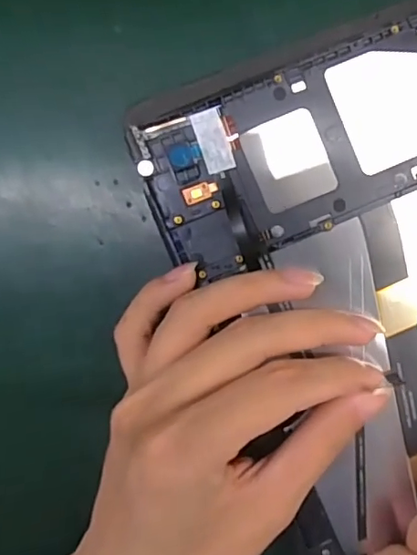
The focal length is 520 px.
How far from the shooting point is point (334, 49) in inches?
7.12

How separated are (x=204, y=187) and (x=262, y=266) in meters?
0.035

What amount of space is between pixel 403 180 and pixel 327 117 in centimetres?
3.7

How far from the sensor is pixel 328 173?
18.5cm

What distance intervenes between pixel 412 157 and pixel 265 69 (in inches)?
2.47

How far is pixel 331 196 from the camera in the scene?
7.30 inches

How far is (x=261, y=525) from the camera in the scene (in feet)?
0.586

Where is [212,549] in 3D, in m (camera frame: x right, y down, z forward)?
(0.003, 0.087, 0.175)

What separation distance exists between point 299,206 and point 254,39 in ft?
0.237

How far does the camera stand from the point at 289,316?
172 millimetres

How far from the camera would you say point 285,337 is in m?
0.170

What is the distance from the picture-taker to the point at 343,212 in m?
0.186

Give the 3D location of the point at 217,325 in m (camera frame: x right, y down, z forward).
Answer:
(0.005, 0.016, 0.182)

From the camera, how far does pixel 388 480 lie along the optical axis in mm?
212

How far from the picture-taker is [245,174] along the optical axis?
0.616ft

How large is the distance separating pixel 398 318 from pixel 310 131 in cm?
7.7

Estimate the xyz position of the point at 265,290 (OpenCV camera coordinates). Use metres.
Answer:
(0.021, 0.004, 0.180)
